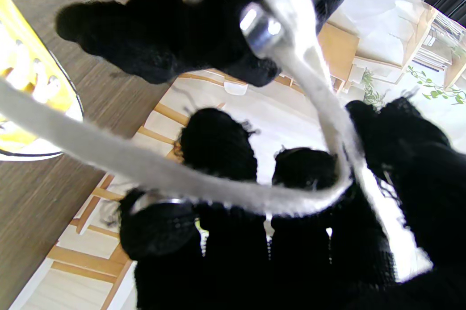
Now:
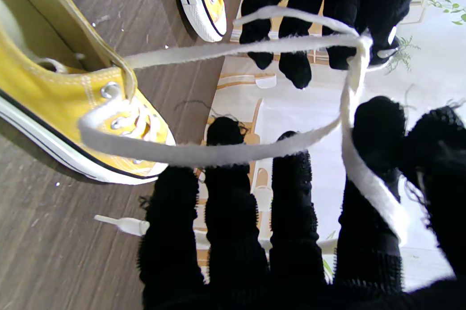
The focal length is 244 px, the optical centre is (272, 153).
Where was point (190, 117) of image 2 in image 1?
[132, 96]
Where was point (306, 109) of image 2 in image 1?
[268, 130]
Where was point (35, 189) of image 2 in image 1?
out of view
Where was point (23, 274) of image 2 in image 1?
out of view
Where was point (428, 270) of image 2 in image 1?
out of view
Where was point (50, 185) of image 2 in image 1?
out of view
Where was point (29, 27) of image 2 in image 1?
out of view
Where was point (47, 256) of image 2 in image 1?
out of view
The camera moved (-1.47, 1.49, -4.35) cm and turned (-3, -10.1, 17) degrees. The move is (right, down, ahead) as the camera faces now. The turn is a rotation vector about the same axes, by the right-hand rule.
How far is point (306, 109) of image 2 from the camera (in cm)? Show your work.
Match in image 1: (268, 130)
Lens distortion: small
Without the rotation = (268, 130) rotated by (3, 10.1, -17) degrees = (302, 113)
Parallax in x = 302 - 306 = -4 px, too small to triangulate
Estimated depth ≈ 50.3 cm
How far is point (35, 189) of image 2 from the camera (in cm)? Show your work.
Match in image 1: out of view, so can't triangulate
Estimated depth ≈ 18.1 cm
